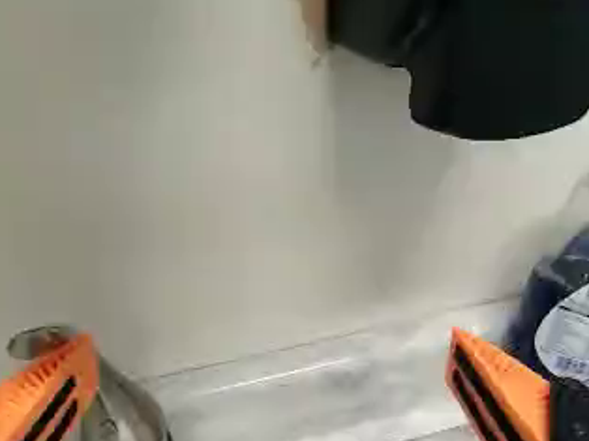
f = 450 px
Depth of pixel x=411, y=408 minus depth of pixel x=171, y=209? In inches, please. Roughly is fine. Say it as you would aloud. Answer: Six inches
What's the distance to pixel x=175, y=222 from the camera position? In inches, please. Roughly is fine. Say it as you would aloud. Answer: Eleven inches
Of pixel x=166, y=36 and pixel x=422, y=366, which sits deeper in the scene? Answer: Pixel x=422, y=366
Which is the more faraway one, pixel x=357, y=378 or pixel x=325, y=49? Answer: Pixel x=357, y=378
Distance of pixel x=411, y=408 relative to pixel x=325, y=49? In inches, please. Roughly is fine. Say it as you would aloud. Answer: Thirteen inches
